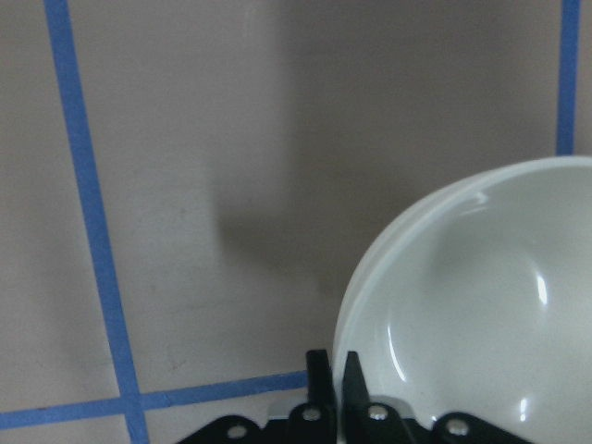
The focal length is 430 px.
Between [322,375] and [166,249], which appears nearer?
[322,375]

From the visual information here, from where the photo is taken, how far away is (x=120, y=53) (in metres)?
0.21

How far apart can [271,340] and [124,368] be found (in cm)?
8.4

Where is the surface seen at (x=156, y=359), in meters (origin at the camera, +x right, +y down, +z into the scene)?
(-0.083, 0.079, 0.246)

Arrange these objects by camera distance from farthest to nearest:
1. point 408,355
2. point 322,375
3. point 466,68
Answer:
point 466,68, point 408,355, point 322,375

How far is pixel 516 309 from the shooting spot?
0.20 meters

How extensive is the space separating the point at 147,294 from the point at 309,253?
0.300ft

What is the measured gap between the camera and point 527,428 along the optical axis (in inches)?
7.50

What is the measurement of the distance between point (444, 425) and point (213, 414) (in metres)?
0.19

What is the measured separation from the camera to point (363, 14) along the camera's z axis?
213mm

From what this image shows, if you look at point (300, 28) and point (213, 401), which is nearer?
point (300, 28)

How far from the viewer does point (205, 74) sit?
0.21 m

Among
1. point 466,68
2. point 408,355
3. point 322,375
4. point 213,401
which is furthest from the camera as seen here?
point 213,401

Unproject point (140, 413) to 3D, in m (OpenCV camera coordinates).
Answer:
(-0.096, 0.113, 0.253)

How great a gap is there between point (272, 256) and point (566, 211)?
14.2cm

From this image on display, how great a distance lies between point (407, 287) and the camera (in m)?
0.19

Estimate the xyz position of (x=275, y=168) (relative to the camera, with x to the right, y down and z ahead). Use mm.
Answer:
(-15, -27, 227)

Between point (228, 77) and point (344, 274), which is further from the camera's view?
point (344, 274)

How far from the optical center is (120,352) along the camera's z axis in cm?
24.3

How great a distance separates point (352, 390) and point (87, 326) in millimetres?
170

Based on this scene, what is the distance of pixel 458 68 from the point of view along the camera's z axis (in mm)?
224

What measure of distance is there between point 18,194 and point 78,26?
0.09 metres

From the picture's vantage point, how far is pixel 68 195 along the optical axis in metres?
0.22
